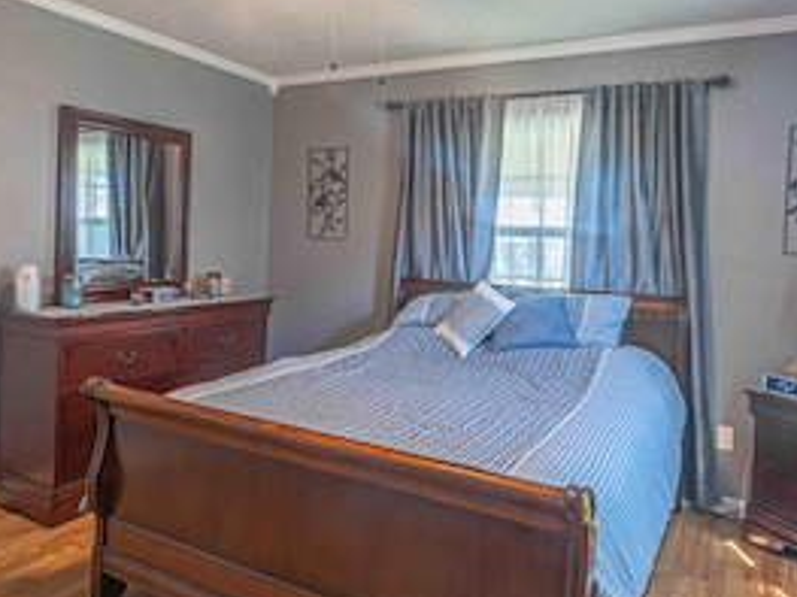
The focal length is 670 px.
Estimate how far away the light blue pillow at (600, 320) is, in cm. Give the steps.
Opposite edges: (576, 310), (631, 310)
True size ≈ 28.1 cm
Size in pixels = 631 - 576 = 55 px
Depth = focal length · true size / size in pixels = 670 · 28.1 / 55 = 342.3 cm
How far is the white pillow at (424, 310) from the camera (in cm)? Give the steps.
Opposite edges: (390, 325), (458, 294)
True size ≈ 41.6 cm
Size in pixels = √((458 - 390)² + (325 - 294)²) = 75 px
Depth = focal length · true size / size in pixels = 670 · 41.6 / 75 = 371.6 cm
